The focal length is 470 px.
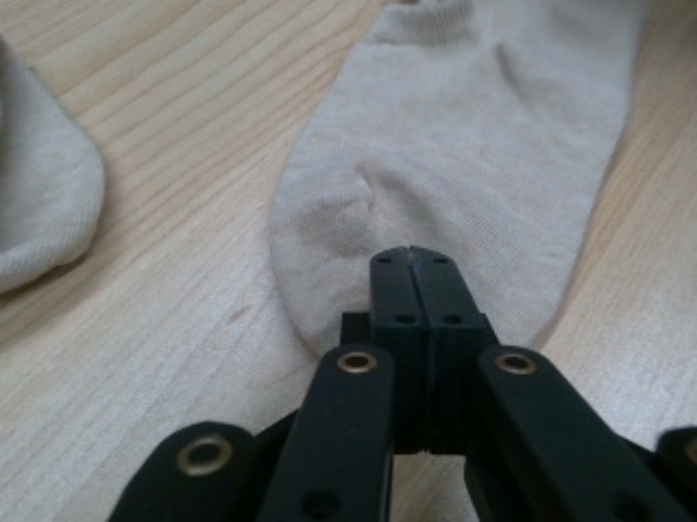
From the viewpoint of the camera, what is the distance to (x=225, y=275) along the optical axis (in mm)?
118

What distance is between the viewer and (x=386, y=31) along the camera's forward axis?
155mm

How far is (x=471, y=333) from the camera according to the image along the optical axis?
0.236ft

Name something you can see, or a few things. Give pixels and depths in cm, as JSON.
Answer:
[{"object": "flat sock", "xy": [467, 140], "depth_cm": 13.1}]

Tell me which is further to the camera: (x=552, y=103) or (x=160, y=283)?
(x=552, y=103)

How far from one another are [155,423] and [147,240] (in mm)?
47

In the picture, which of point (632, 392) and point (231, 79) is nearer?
point (632, 392)

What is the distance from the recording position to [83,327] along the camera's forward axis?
112 millimetres

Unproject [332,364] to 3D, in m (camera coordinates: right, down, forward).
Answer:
(-0.002, 0.015, 0.067)

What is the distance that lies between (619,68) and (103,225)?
16.6 centimetres

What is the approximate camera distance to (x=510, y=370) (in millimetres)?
65

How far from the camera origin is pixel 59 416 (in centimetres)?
10.2

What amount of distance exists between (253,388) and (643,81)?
15.5 cm

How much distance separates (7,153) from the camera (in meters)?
0.121

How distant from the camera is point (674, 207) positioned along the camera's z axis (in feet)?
0.423

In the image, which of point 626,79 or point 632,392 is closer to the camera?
point 632,392

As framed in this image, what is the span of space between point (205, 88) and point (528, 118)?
0.100 meters

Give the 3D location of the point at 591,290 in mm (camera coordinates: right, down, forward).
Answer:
(61, 7, 117)
